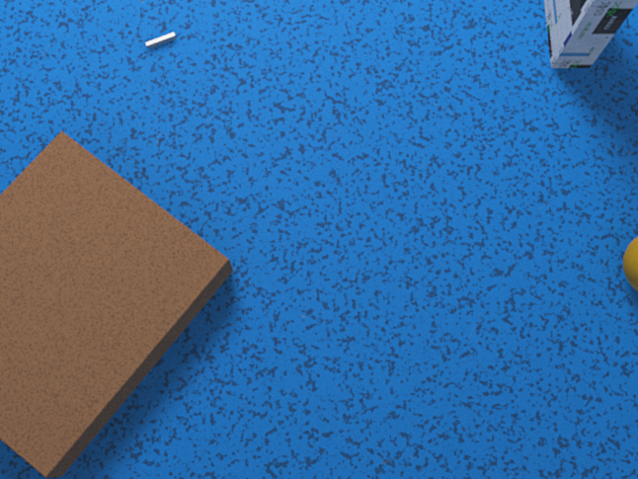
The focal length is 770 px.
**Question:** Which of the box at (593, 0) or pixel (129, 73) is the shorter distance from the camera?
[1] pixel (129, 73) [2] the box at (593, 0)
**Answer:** 2

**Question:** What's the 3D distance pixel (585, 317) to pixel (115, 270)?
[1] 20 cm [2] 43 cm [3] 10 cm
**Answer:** 2

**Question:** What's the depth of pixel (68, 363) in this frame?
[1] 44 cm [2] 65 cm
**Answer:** 2

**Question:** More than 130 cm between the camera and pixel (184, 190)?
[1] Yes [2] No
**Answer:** 2

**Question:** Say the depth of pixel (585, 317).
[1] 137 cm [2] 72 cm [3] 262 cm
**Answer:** 2

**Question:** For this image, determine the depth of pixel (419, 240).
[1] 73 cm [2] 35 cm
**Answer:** 1

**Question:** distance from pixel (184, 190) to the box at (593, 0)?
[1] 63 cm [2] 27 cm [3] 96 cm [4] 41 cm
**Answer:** 4

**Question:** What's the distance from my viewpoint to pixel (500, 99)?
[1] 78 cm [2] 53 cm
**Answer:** 1

